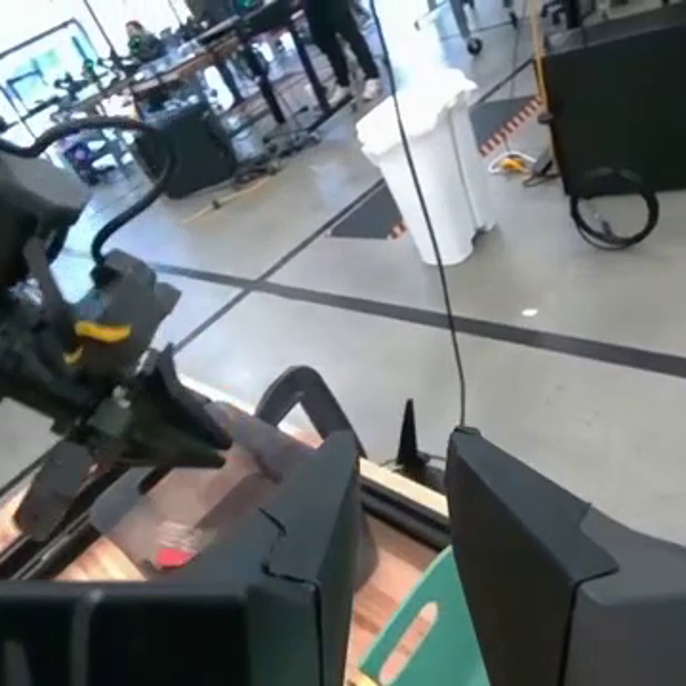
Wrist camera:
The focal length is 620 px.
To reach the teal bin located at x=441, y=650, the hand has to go right.
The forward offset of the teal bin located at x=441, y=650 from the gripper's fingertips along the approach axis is 0.152 meters.
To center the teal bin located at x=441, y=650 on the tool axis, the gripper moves 0.038 meters to the right and 0.210 meters down.
